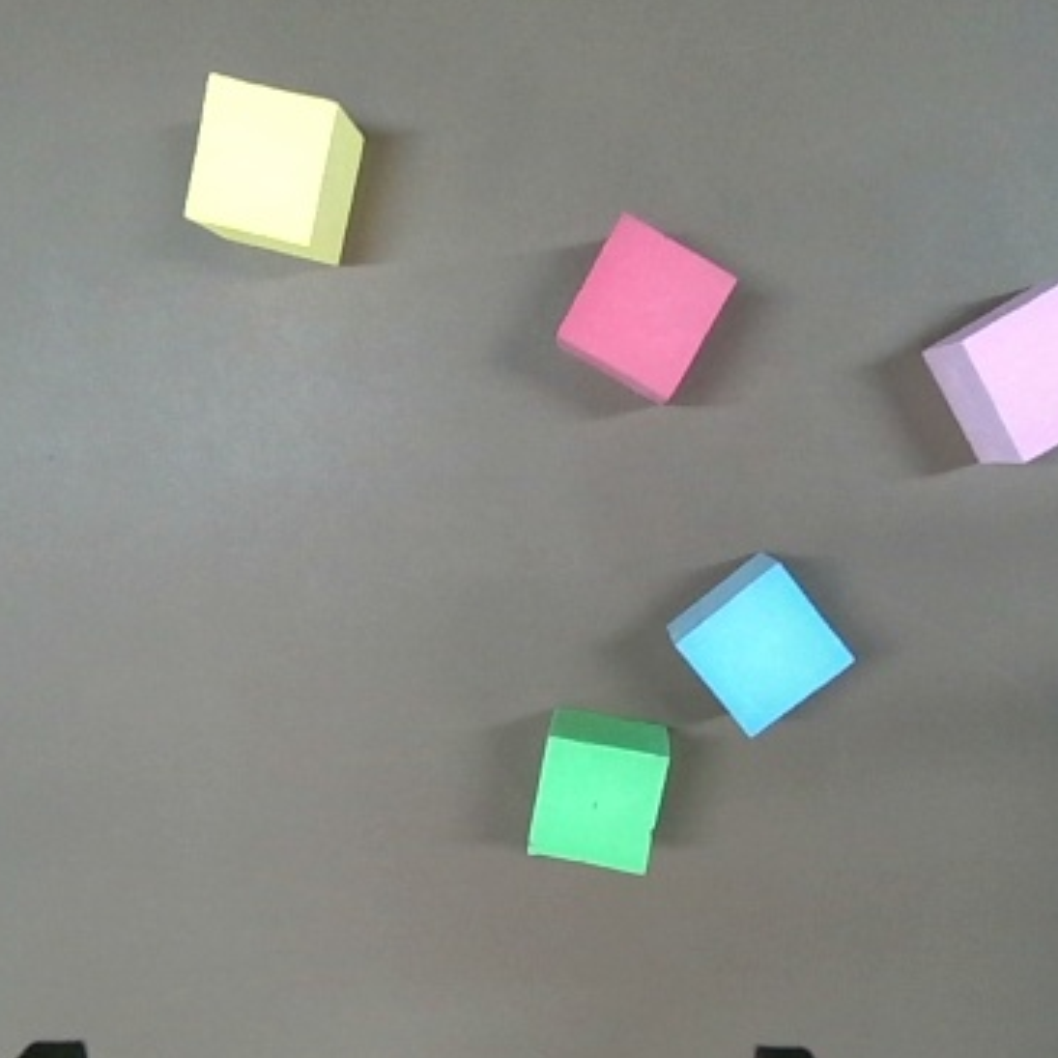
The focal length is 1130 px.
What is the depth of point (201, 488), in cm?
59.5
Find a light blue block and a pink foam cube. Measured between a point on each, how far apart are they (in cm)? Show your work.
Light blue block: at (755, 639), depth: about 52.5 cm
Pink foam cube: at (650, 297), depth: about 49.8 cm
Offset in the image plane: about 16.0 cm
Depth offset = 52.5 - 49.8 = 2.7 cm
Straight-line distance = sqrt(offset in the image plane^2 + depth offset^2) = sqrt(16.0^2 + 2.7^2) = 16.2 cm
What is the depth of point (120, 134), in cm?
56.1
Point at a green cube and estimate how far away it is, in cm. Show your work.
Location: (607, 763)
Opposite edges: (585, 862), (614, 717)
Size in the image = sqrt((614 - 585)^2 + (862 - 717)^2) = 148 px
Physical size: about 7.5 cm
Distance = focal length * physical size / size in the image = 1130 * 7.5 / 148 = 57.3 cm
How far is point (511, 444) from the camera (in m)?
0.57
